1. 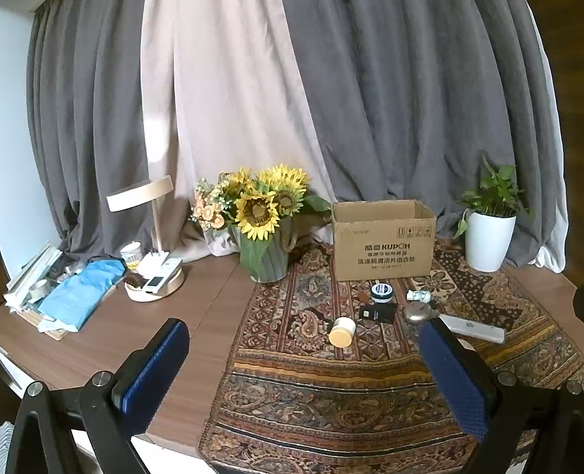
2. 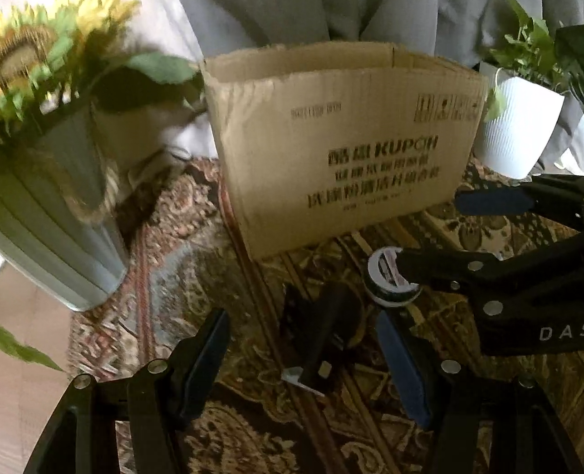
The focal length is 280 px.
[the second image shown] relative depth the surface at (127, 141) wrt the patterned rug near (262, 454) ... 151mm.
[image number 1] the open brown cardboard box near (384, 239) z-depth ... 572mm.
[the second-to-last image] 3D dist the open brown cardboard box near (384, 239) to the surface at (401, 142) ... 274mm.
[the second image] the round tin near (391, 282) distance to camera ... 190mm.
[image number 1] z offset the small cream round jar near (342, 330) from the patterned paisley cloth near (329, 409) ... 103mm.
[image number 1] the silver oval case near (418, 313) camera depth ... 454mm.
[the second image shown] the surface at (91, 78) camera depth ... 167mm.
